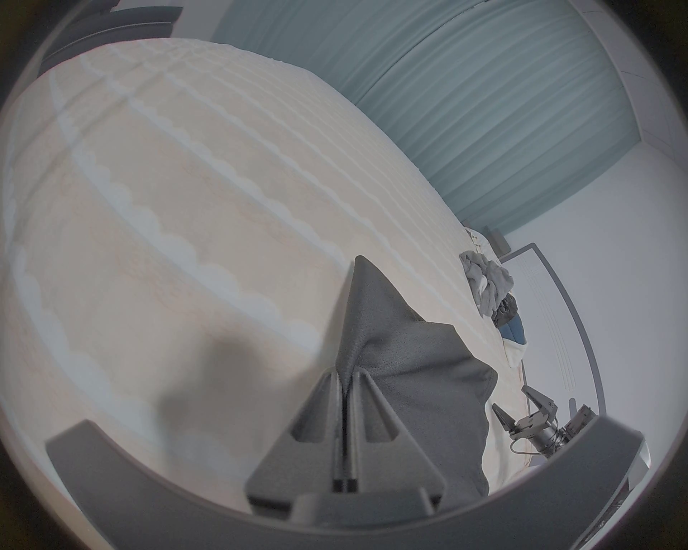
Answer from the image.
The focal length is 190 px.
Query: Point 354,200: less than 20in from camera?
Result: Yes
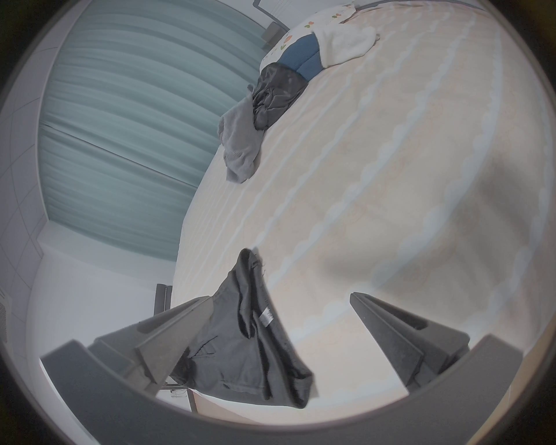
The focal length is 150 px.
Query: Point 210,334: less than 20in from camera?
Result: Yes
